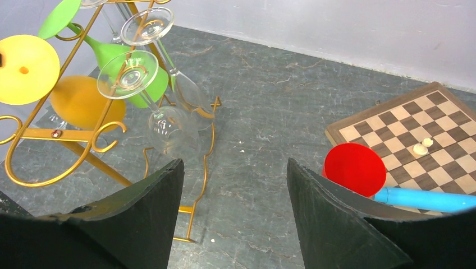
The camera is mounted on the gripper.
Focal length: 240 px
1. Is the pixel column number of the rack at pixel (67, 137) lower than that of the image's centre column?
yes
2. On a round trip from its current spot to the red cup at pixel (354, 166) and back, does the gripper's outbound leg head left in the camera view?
no
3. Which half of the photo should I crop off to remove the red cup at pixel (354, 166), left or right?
right
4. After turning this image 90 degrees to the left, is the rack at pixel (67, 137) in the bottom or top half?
bottom
